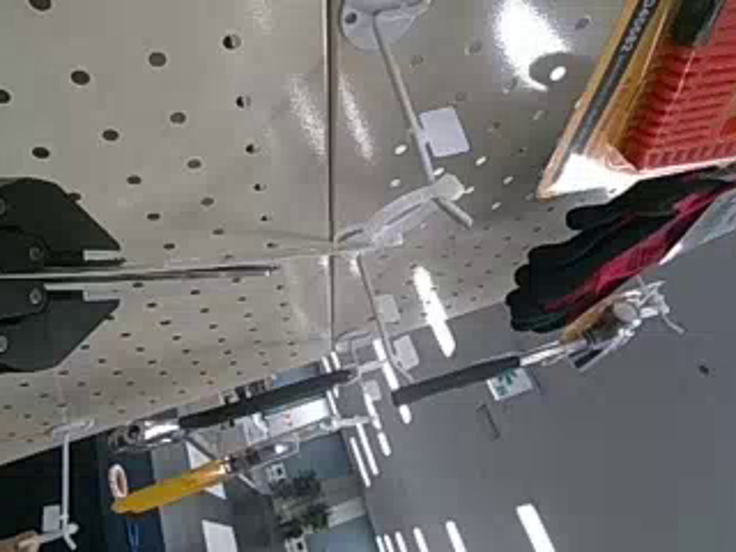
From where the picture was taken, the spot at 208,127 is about 0.218 m away.
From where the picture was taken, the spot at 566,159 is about 0.193 m away.
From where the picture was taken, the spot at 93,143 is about 0.201 m away.
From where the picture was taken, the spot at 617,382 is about 2.121 m away.
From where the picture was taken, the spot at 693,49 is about 0.163 m away.
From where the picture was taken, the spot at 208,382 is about 0.477 m away.
